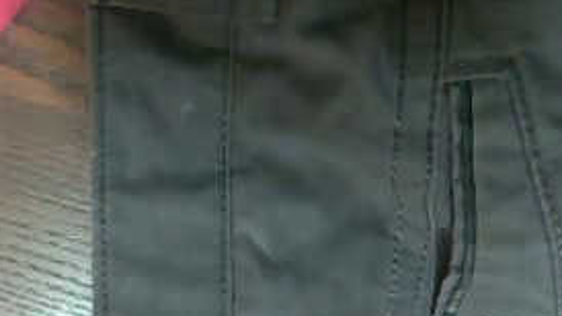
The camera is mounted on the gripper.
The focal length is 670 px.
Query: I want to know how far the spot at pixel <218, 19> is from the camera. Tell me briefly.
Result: Close to 19.9 cm.
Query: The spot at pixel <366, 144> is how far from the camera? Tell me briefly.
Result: Looks like 20.7 cm.
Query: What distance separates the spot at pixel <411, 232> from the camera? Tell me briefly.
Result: Roughly 21.1 cm.
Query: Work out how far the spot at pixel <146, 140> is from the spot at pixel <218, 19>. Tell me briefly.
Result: Somewhere around 4.1 cm.
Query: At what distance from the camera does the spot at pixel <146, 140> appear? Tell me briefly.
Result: 19.9 cm from the camera.
